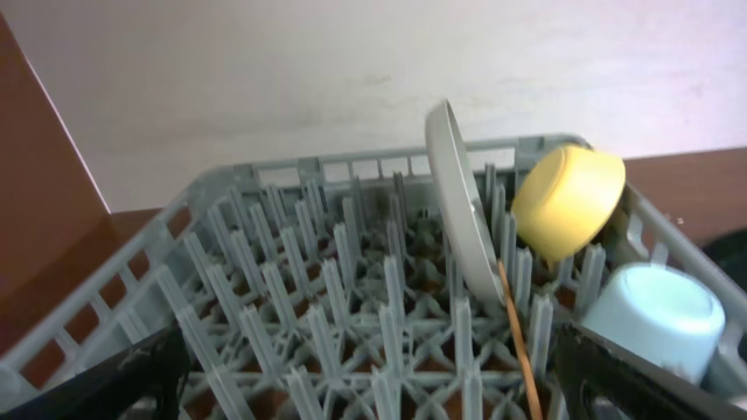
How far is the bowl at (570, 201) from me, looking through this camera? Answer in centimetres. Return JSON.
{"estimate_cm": 32.8}
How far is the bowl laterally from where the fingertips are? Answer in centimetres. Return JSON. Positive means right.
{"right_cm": 16.9}
